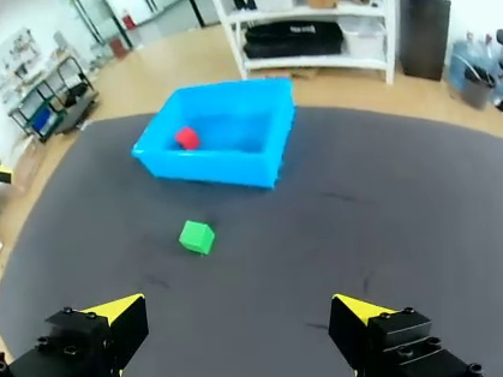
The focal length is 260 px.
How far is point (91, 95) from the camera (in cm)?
244.2
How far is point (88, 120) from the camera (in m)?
2.31
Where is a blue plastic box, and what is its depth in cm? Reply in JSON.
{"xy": [240, 120], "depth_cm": 43.6}
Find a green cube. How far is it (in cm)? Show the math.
Position in the image: (197, 237)
Endpoints: (181, 232), (213, 242)
Span in pixels = sqrt((213 - 181)^2 + (242 - 232)^2) = 34 px
True span: about 4.3 cm
Distance = focal length * true span / span in pixels = 260 * 4.3 / 34 = 32.9 cm
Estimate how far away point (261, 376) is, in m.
0.23
